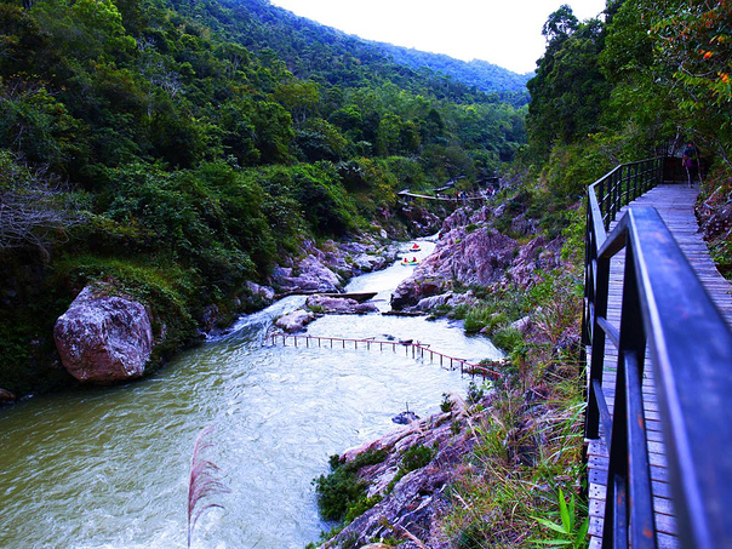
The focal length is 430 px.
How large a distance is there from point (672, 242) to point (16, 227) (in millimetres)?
13638

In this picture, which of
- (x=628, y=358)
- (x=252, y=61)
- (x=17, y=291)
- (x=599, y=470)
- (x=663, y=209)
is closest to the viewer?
(x=628, y=358)

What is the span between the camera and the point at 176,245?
1552 centimetres

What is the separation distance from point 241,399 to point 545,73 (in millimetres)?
26715

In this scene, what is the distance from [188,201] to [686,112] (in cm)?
1570

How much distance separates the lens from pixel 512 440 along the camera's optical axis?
381 centimetres

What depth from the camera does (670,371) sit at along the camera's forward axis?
47cm

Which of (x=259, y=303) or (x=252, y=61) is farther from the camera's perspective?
(x=252, y=61)

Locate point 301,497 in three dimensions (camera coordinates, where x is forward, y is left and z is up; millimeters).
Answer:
(7260, 1074, -3727)

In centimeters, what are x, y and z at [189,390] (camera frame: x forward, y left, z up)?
(1103, 441, -292)

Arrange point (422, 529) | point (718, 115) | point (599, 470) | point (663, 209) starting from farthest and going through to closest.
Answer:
1. point (663, 209)
2. point (718, 115)
3. point (422, 529)
4. point (599, 470)

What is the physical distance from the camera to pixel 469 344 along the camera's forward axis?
13.5m

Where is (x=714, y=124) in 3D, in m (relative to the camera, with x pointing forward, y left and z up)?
(6.81, -5.70, 2.46)

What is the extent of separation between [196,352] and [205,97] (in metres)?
28.1

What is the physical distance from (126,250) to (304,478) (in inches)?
401

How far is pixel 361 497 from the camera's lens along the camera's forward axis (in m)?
6.25

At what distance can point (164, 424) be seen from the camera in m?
9.56

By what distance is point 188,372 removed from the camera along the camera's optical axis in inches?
475

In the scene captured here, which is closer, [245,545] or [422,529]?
[422,529]

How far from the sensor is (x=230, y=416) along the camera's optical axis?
9.80 meters

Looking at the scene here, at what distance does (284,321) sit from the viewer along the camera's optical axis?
1592 cm

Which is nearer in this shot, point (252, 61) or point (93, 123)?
point (93, 123)

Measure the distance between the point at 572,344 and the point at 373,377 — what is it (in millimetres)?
7884
